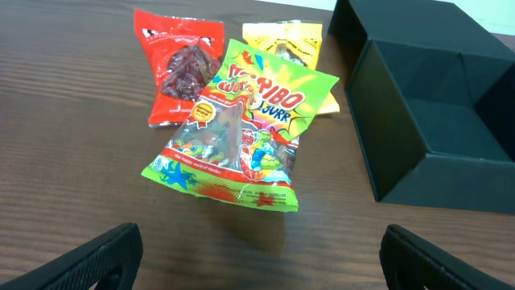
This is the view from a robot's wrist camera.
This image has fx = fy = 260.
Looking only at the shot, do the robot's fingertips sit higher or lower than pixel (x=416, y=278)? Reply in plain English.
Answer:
The robot's fingertips are higher in the shot.
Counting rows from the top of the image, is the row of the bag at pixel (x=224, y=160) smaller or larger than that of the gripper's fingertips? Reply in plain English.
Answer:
The row number is smaller for the bag at pixel (x=224, y=160).
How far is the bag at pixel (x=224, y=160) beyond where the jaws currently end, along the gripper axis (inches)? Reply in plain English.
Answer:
Roughly 5.3 inches.
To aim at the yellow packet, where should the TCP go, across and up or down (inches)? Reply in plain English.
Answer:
Correction is 2.2 inches right and 1.6 inches up.
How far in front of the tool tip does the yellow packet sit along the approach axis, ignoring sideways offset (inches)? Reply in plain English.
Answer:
11.7 inches forward.
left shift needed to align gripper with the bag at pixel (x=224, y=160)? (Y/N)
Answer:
Y
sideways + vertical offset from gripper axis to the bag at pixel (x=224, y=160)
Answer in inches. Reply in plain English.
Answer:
Move the gripper 1.2 inches left and 1.7 inches down.
